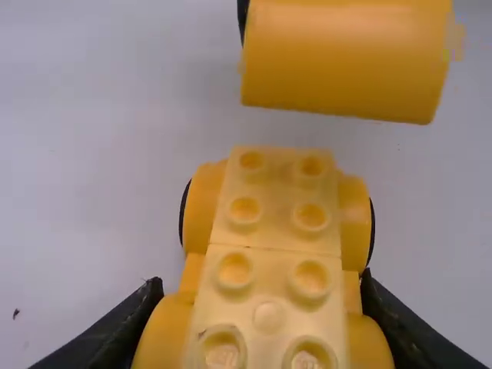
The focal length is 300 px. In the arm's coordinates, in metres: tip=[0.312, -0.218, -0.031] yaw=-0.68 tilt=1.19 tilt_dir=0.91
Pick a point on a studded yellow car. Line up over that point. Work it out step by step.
Studded yellow car: at (269, 265)
Spot straight below the gripper: (254, 296)
Offset right in the picture ≈ 0.005 m
Offset up in the picture ≈ -0.006 m (as if seen from straight overhead; perspective puts the point's pixel above the landing spot)
Picture right, in the arm's axes = (cos(yaw), sin(yaw)) = (cos(-0.68), sin(-0.68)) = (0.778, -0.629)
Picture up, in the arm's axes = (-sin(yaw), cos(yaw)) = (0.629, 0.778)
Move = offset right * picture right + offset up * picture up = 0.005 * (0.778, -0.629) + (-0.006) * (0.629, 0.778) = (0.000, -0.008) m
Target = tip + move = (0.312, -0.218) + (0.000, -0.008) = (0.312, -0.226) m
Distance to move = sqrt(0.000^2 + (-0.008)^2) = 0.008 m
Lined up before the move (within 0.02 m)? 0.008 < 0.02, so yes
